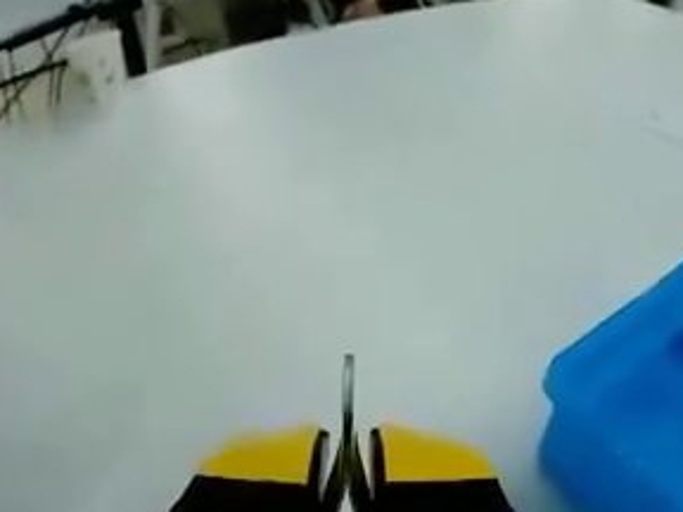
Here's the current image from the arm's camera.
[request] Of the two, the surface at (266, 209) and the surface at (411, 105), which is closest to the camera?
[reply] the surface at (266, 209)
[request] Camera distance of the surface at (115, 401)? No need to be exact.
[reply] 214 mm
[request] From the surface at (527, 29), how far is the surface at (411, 105)? No need to be exact.
[reply] 335 mm
[request] Would you say the surface at (494, 404) or the surface at (356, 247) is farther from the camera?
[reply] the surface at (356, 247)
[request] Is the surface at (527, 29) at less than 300 mm from the camera? (yes/no)
[reply] no
[request] Report the depth value at the surface at (257, 404). No need to be exact.
[reply] 212 mm
